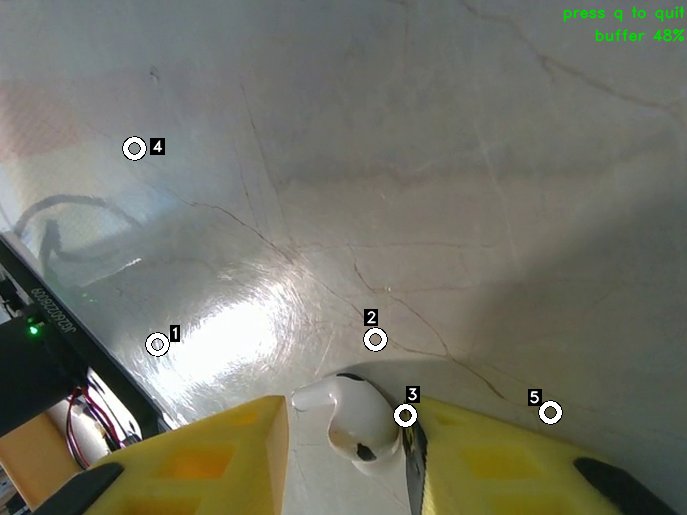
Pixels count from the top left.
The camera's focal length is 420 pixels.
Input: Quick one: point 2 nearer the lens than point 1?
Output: yes
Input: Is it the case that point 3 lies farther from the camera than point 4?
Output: no
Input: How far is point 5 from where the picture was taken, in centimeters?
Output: 7 centimetres from the camera.
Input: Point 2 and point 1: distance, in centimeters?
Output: 12 centimetres or so.
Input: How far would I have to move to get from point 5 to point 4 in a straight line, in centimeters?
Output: Close to 12 centimetres.
